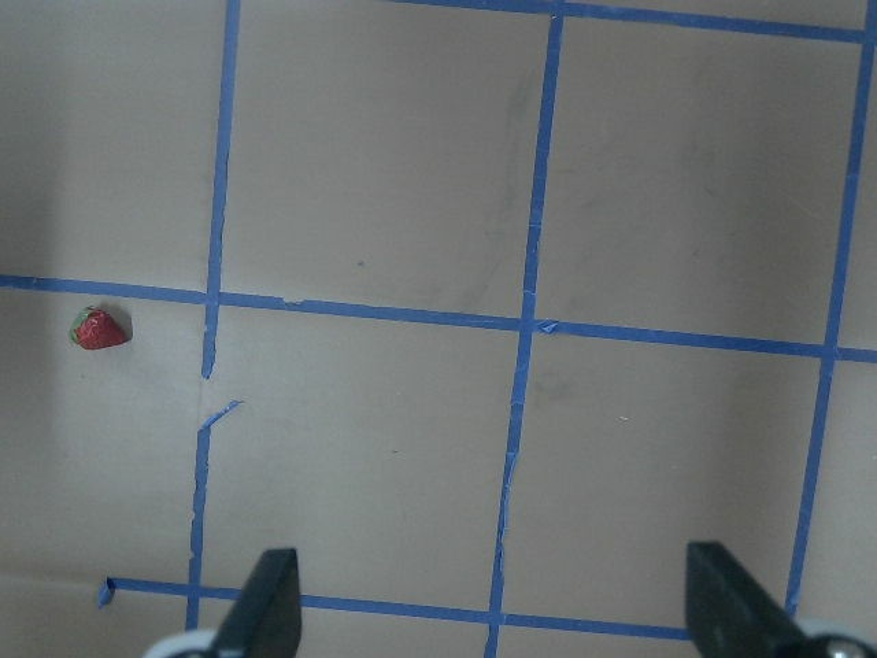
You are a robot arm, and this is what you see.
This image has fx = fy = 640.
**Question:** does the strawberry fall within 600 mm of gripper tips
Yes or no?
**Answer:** yes

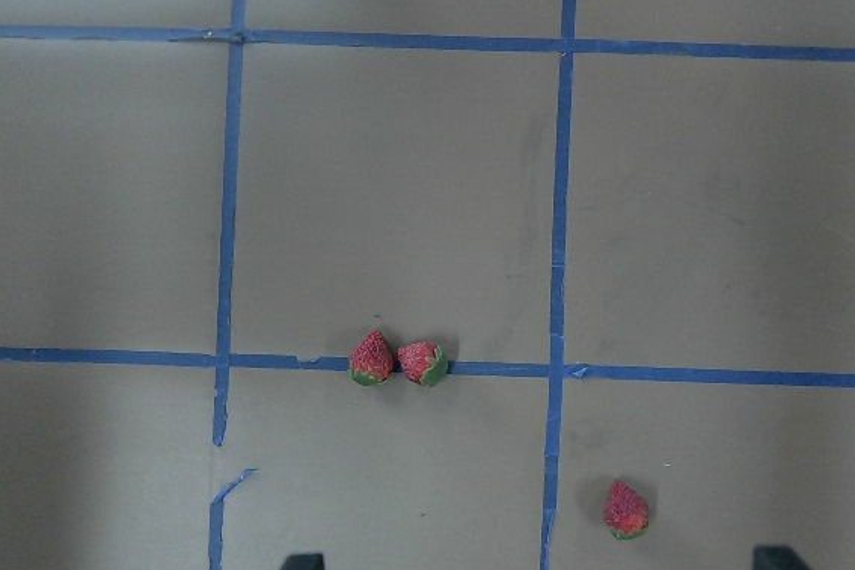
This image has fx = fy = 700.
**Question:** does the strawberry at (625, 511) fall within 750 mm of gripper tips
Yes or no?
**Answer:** yes

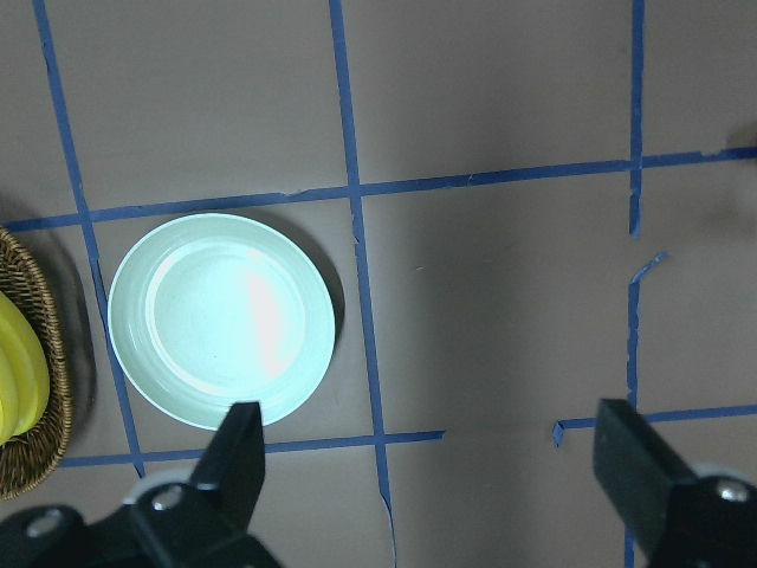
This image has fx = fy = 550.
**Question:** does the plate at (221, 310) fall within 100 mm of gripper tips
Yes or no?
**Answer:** no

